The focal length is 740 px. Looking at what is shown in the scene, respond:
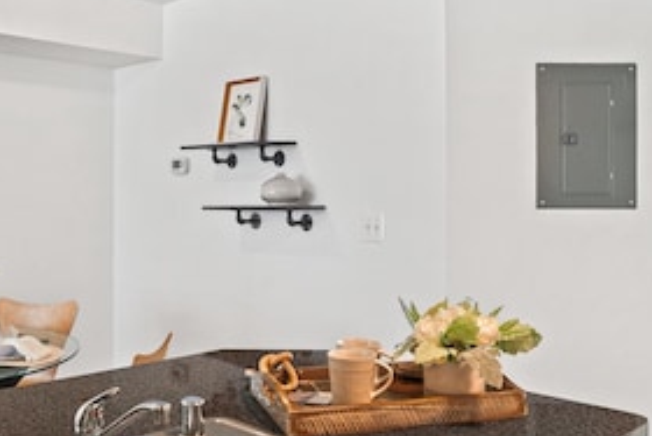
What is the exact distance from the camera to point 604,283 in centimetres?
283

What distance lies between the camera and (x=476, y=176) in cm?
279

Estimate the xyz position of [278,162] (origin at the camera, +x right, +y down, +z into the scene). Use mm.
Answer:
(-227, -259, 3369)

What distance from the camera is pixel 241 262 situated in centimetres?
359

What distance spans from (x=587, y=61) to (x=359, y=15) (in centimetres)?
91

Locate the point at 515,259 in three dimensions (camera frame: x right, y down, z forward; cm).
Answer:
(70, 15, 281)

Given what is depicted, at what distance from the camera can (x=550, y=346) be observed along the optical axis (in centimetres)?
284

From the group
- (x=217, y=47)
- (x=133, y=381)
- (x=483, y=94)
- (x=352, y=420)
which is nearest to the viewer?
(x=352, y=420)

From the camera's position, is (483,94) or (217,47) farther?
(217,47)

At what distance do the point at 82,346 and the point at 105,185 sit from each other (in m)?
0.94

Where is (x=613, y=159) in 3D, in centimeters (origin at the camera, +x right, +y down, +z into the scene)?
(106, -22, 280)

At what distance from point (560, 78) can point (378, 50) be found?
0.70m

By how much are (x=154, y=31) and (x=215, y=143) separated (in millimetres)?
840

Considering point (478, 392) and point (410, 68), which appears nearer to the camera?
point (478, 392)

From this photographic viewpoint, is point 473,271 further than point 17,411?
Yes

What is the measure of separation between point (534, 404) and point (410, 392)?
0.28 metres

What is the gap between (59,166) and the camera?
13.4ft

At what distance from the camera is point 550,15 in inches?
110

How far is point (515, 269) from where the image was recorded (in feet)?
9.22

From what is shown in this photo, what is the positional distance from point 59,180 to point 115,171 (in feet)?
1.17

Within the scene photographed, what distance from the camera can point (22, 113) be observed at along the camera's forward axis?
3.95 m

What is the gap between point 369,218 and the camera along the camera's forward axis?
3.04m

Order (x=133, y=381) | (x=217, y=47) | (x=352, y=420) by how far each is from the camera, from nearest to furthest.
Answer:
(x=352, y=420)
(x=133, y=381)
(x=217, y=47)
